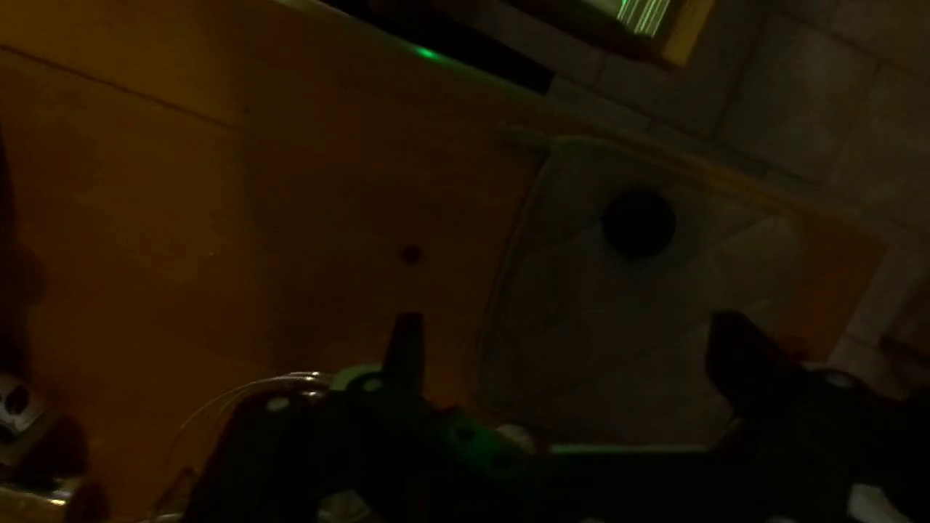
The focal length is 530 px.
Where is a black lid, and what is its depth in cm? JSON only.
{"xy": [640, 223], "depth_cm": 36.7}
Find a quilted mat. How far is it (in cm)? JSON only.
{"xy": [603, 345], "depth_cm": 39.4}
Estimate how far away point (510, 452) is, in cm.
8.8
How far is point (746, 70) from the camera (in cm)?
121.8
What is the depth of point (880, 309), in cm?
140.3
